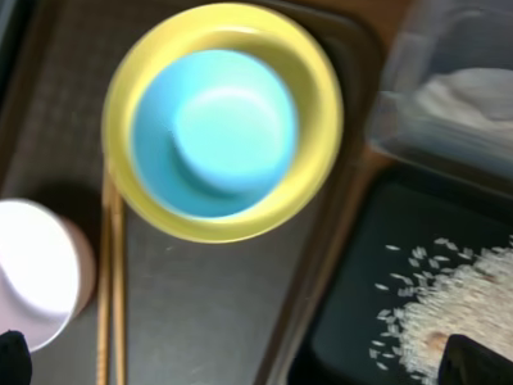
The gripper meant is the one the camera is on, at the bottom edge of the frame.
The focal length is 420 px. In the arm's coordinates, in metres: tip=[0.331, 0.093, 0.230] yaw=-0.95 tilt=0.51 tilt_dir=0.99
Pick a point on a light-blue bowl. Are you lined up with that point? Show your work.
Light-blue bowl: at (214, 118)
Where the gripper would land: (290, 275)
Error right in the picture ≈ -0.060 m
Error up in the picture ≈ 0.125 m
Picture right, in the arm's axes = (cos(yaw), sin(yaw)) = (cos(-0.95), sin(-0.95)) = (0.582, -0.813)
Picture up, in the arm's axes = (-sin(yaw), cos(yaw)) = (0.813, 0.582)
Move = error right * picture right + error up * picture up = -0.060 * (0.582, -0.813) + 0.125 * (0.813, 0.582) = (0.067, 0.122) m
New position = tip + move = (0.331, 0.093) + (0.067, 0.122) = (0.398, 0.215) m
Distance to move = sqrt(0.067^2 + 0.122^2) = 0.139 m
Lined up (within 0.02 m)? 0.139 >= 0.02, so no
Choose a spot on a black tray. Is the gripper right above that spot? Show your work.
Black tray: at (422, 207)
Where the gripper would land: (290, 275)
Error right in the picture ≈ 0.098 m
Error up in the picture ≈ 0.053 m
Picture right, in the arm's axes = (cos(yaw), sin(yaw)) = (cos(-0.95), sin(-0.95)) = (0.582, -0.813)
Picture up, in the arm's axes = (-sin(yaw), cos(yaw)) = (0.813, 0.582)
Move = error right * picture right + error up * picture up = 0.098 * (0.582, -0.813) + 0.053 * (0.813, 0.582) = (0.100, -0.049) m
New position = tip + move = (0.331, 0.093) + (0.100, -0.049) = (0.431, 0.044) m
Distance to move = sqrt(0.100^2 + (-0.049)^2) = 0.111 m
Lined up (within 0.02 m)? 0.111 >= 0.02, so no
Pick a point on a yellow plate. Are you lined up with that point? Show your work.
Yellow plate: at (226, 26)
Where the gripper would land: (290, 275)
Error right in the picture ≈ -0.050 m
Error up in the picture ≈ 0.197 m
Picture right, in the arm's axes = (cos(yaw), sin(yaw)) = (cos(-0.95), sin(-0.95)) = (0.582, -0.813)
Picture up, in the arm's axes = (-sin(yaw), cos(yaw)) = (0.813, 0.582)
Move = error right * picture right + error up * picture up = -0.050 * (0.582, -0.813) + 0.197 * (0.813, 0.582) = (0.131, 0.155) m
New position = tip + move = (0.331, 0.093) + (0.131, 0.155) = (0.462, 0.248) m
Distance to move = sqrt(0.131^2 + 0.155^2) = 0.203 m
Lined up (within 0.02 m)? 0.203 >= 0.02, so no
